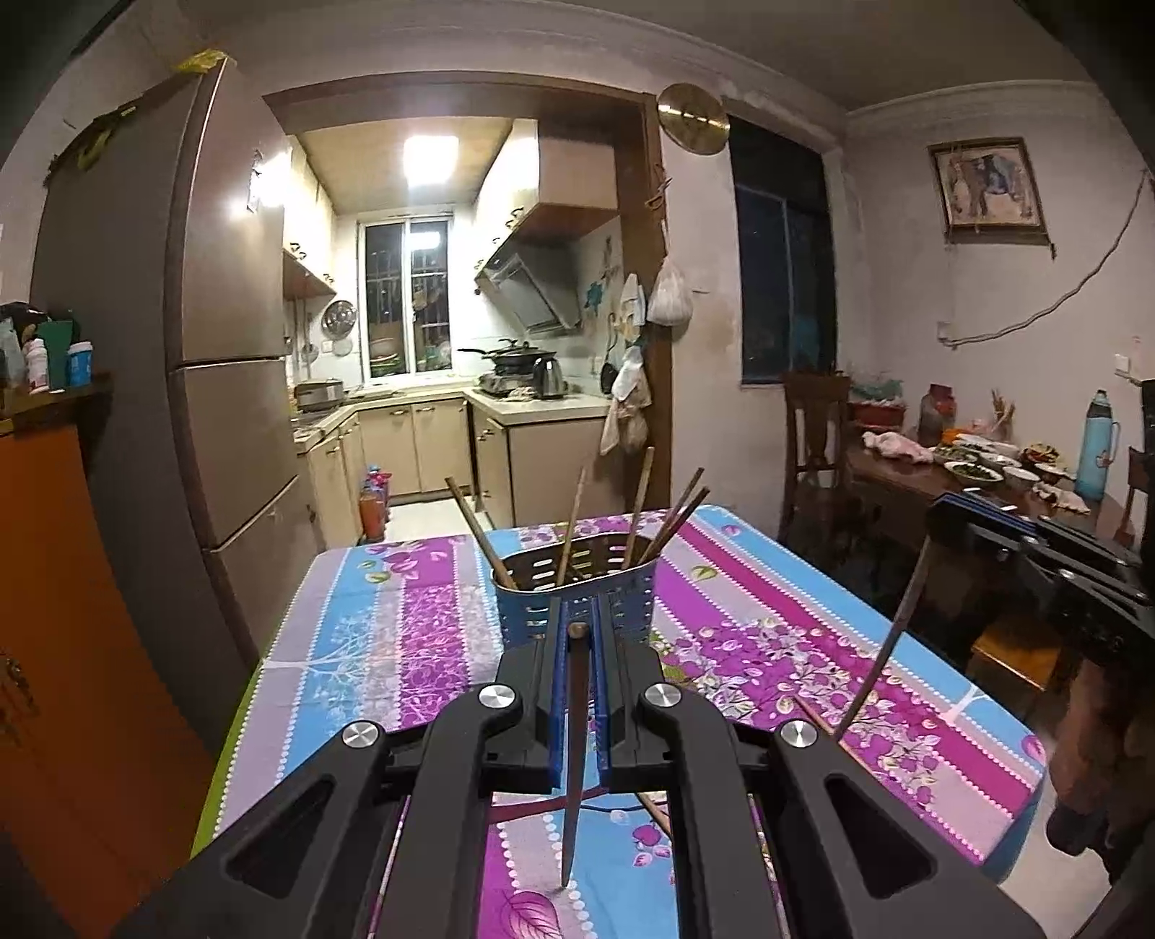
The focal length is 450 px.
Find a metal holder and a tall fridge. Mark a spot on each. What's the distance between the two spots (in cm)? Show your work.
Metal holder: at (632, 617), depth ≈ 37.9 cm
Tall fridge: at (202, 467), depth ≈ 60.3 cm
Gap across the image ≈ 75.3 cm
Depth gap = 60.3 - 37.9 = 22.4 cm
Total distance = sqrt(gap across the image^2 + depth gap^2) = sqrt(75.3^2 + 22.4^2) = 78.6 cm
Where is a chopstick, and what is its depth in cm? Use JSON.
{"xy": [503, 575], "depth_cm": 35.4}
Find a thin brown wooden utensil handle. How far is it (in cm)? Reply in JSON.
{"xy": [567, 546], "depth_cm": 40.4}
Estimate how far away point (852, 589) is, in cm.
165.2
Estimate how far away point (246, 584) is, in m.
0.725
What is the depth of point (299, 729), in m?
0.328
